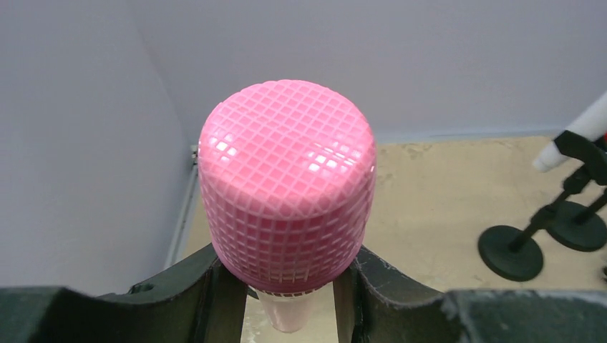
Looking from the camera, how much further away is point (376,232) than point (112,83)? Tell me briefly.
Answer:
Close to 10.8 centimetres.
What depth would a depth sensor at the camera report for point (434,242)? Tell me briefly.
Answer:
The camera is 60.2 centimetres from point (434,242).
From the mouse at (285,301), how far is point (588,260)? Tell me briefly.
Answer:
This image doesn't seem to have a mouse in it.
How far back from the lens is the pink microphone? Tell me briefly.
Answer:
6.5 centimetres, roughly.
